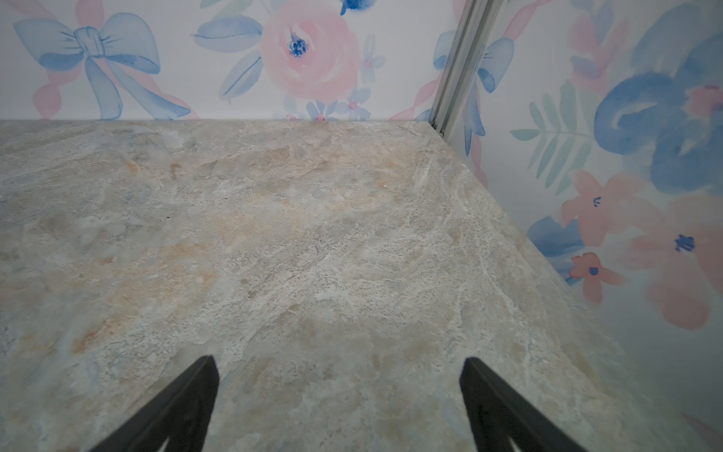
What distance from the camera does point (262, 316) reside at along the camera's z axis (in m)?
0.19

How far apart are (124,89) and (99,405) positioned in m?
0.39

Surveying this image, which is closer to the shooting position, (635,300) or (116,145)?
(635,300)

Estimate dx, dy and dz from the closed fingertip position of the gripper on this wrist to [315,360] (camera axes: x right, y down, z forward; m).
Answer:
(-0.021, 0.036, 0.080)

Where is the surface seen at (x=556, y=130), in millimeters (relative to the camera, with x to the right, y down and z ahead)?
(243, -103, 290)

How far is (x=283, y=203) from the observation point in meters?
0.28

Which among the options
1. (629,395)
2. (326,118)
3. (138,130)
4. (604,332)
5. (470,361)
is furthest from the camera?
(326,118)

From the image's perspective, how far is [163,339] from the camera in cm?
17.4

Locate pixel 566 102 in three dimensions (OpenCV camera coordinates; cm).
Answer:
(24.3, -12.7, 27.7)

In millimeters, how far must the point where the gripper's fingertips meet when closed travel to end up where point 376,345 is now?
99

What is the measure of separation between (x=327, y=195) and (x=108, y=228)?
209mm

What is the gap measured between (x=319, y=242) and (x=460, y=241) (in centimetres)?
15.0

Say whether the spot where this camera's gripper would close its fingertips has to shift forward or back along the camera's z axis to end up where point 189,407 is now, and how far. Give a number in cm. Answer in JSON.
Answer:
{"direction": "back", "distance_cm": 1.7}

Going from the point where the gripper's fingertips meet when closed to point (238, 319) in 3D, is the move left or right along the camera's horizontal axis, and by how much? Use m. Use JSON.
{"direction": "left", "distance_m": 0.080}

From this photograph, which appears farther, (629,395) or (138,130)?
(138,130)

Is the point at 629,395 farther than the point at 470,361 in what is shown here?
Yes

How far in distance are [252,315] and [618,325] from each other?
0.34m

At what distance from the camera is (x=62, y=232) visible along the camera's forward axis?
22.2cm

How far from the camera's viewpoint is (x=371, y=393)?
0.544 feet

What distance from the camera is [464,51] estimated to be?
1.271ft

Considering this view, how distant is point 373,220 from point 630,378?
23.3 centimetres

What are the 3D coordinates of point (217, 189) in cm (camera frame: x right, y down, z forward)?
(-14.2, -3.8, 28.1)

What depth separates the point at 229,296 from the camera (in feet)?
0.66

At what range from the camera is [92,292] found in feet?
0.62

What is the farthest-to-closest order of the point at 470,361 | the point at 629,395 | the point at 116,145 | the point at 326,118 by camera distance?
the point at 326,118 > the point at 116,145 > the point at 629,395 > the point at 470,361

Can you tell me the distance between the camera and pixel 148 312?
0.18m

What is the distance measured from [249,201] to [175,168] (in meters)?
0.11
